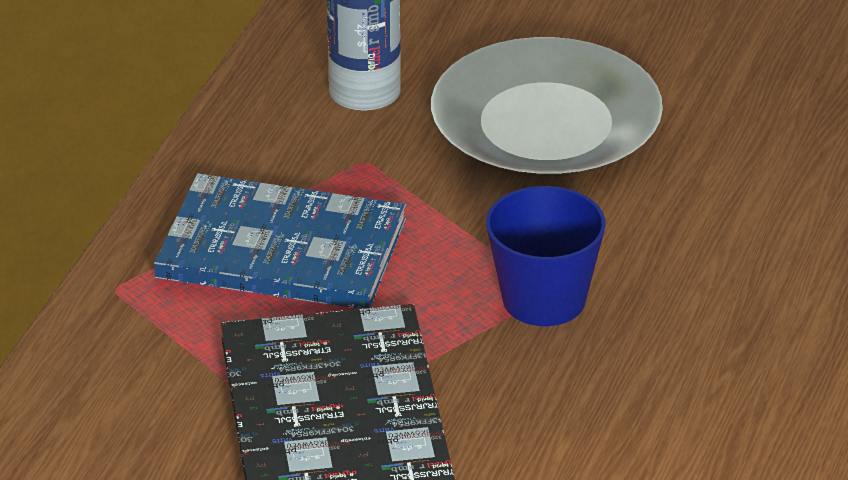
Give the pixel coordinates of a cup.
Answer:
(545, 252)

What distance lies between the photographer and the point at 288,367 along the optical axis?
2889mm

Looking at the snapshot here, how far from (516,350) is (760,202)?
27.1 cm

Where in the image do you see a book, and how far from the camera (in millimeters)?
(281, 241), 3011 millimeters

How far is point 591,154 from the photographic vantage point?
311.2 cm

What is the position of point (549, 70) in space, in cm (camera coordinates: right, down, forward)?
(10.5, -14.2, 320.2)

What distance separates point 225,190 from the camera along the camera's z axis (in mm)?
3064

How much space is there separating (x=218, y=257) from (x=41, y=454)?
0.248 meters

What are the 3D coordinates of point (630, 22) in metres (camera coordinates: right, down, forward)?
(0.176, -0.186, 3.272)

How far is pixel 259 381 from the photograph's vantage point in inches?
113.23

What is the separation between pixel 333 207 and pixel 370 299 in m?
0.105

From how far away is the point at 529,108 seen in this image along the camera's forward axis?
3.168 m

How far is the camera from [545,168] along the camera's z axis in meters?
3.083

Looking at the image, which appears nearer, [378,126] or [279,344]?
[279,344]

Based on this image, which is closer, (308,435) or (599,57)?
(308,435)

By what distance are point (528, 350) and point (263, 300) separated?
0.214 m

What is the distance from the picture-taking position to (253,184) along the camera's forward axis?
3.070 meters

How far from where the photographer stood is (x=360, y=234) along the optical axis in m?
3.018
